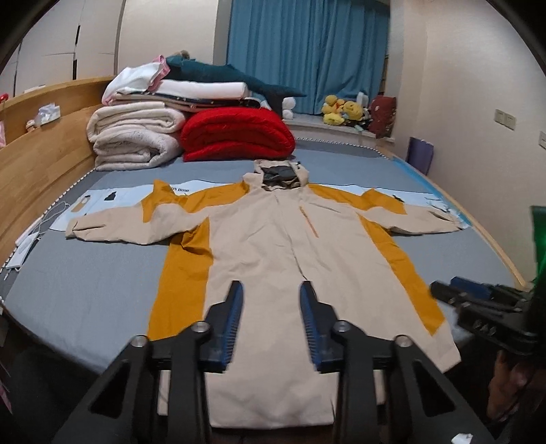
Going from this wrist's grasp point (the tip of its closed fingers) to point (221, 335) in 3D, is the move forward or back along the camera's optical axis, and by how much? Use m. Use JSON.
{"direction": "back", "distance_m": 0.054}

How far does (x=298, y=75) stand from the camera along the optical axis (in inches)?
66.01

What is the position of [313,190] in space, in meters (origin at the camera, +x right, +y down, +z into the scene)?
(0.150, -0.151, 0.756)

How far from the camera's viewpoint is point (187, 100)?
33.67 inches

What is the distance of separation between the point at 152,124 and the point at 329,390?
1.202 m

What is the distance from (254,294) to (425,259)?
507 mm

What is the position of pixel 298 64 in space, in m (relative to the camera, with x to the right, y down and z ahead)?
(0.264, -1.666, 1.601)

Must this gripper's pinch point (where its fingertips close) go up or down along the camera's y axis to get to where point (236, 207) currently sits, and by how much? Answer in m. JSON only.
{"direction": "up", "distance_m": 0.106}

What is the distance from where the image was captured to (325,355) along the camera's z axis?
0.220ft

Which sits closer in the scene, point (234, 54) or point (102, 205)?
point (102, 205)

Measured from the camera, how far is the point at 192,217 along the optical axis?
54.5cm

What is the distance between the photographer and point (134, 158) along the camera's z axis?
87.0cm

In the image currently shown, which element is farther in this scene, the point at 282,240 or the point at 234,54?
the point at 234,54

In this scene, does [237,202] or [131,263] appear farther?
[237,202]

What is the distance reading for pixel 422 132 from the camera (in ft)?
4.123

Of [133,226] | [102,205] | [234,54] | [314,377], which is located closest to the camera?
[314,377]

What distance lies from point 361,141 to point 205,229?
146.8 cm

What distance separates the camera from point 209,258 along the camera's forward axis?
0.457 metres

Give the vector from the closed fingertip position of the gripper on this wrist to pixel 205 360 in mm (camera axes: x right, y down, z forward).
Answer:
(-25, 13, -66)

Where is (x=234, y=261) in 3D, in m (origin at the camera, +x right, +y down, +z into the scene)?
(-0.082, 0.065, 0.447)

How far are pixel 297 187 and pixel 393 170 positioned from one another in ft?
2.623

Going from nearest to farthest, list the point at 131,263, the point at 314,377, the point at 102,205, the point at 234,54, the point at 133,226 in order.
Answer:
the point at 314,377
the point at 131,263
the point at 133,226
the point at 102,205
the point at 234,54

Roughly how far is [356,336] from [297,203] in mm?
616

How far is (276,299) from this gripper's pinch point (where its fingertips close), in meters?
0.256

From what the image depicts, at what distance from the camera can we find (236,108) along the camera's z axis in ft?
2.923

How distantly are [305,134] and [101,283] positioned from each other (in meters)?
1.513

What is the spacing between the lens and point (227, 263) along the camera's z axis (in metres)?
0.441
